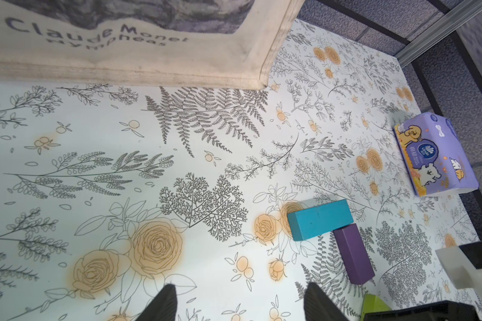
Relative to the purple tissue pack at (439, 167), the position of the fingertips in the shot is lower.
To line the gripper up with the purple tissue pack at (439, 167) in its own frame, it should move 33.9 cm to the right and 4.9 cm down.
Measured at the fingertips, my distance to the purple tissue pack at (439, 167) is 42.2 cm.
